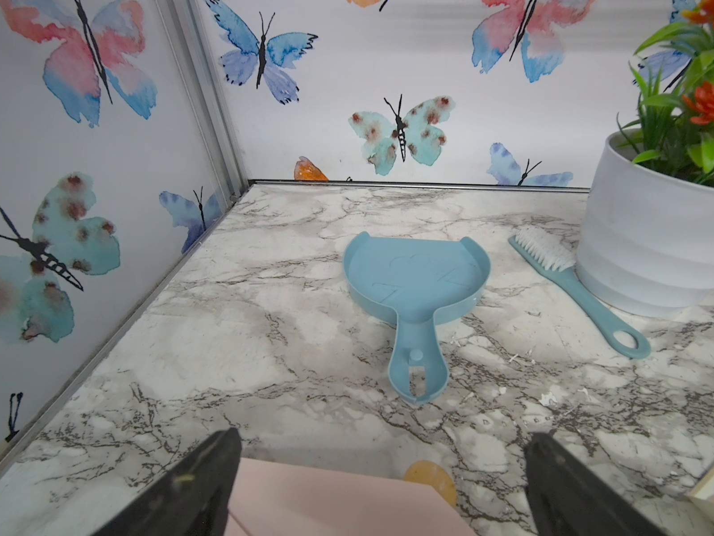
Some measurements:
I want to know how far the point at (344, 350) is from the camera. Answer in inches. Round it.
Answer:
10 in
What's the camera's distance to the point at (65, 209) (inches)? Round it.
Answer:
12 in
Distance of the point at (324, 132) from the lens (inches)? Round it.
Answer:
18 in
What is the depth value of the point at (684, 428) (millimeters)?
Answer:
178 mm
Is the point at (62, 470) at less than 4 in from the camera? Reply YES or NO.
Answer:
NO
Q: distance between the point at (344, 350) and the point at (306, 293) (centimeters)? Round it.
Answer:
7 cm
